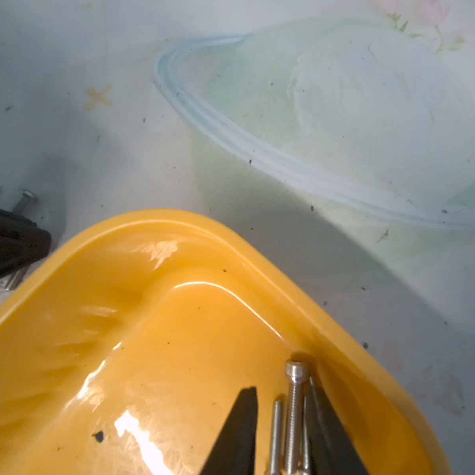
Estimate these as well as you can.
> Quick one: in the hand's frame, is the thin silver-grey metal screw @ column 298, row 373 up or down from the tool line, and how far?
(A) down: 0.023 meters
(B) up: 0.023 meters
A
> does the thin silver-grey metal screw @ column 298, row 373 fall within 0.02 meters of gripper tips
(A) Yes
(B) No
B
